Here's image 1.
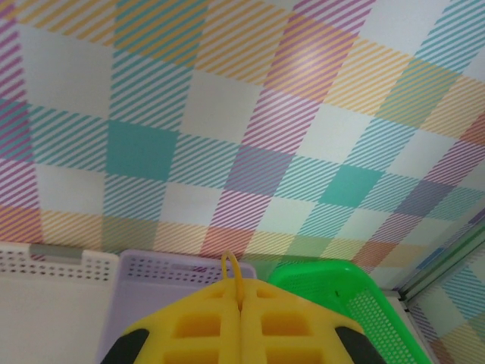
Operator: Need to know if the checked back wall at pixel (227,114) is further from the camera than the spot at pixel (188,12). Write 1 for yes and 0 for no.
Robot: 1
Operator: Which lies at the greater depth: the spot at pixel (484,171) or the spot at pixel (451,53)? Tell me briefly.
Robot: The spot at pixel (484,171), by depth.
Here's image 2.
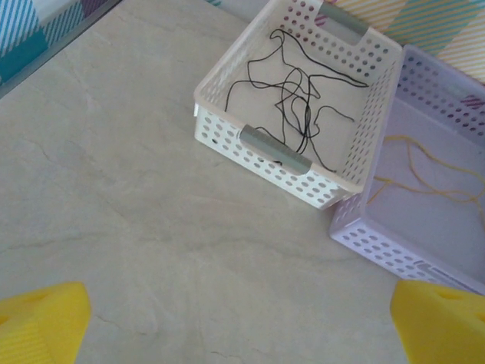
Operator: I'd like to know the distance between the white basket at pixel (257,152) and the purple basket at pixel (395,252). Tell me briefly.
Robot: Roughly 7.3 inches in a straight line.
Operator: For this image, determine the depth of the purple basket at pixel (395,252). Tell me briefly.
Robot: Its depth is about 12.8 inches.
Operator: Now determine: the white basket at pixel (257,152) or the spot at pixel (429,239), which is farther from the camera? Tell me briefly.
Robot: That's the spot at pixel (429,239).
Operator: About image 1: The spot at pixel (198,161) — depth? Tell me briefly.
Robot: Somewhere near 16.9 inches.
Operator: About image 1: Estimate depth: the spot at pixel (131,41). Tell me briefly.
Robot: 12.3 inches from the camera.
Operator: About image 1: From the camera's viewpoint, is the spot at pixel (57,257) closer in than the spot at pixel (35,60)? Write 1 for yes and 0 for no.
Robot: 0
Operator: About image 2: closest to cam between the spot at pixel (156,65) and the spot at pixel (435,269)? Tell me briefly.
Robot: the spot at pixel (435,269)
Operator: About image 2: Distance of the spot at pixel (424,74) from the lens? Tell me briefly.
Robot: The spot at pixel (424,74) sits about 18.9 inches away.
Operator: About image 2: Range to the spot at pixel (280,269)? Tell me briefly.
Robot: 13.3 inches.
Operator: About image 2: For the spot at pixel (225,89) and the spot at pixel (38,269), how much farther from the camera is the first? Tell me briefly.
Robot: by 5.6 inches
